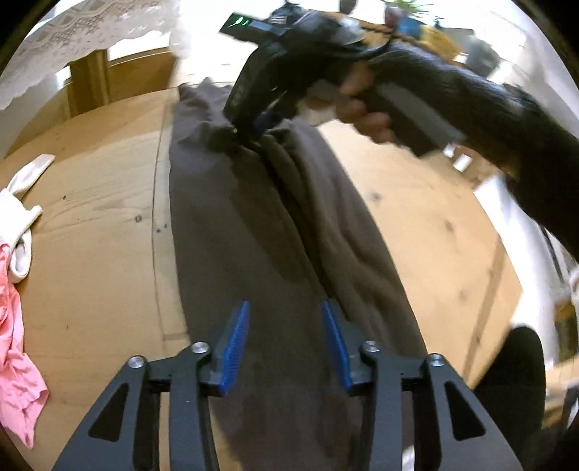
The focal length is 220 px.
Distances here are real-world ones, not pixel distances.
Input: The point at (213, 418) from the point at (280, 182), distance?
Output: 253 millimetres.
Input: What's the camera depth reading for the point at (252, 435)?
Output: 139 millimetres.
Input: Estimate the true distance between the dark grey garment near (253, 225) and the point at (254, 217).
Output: 10 millimetres.
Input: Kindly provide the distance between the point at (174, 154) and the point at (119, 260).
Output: 158 millimetres.
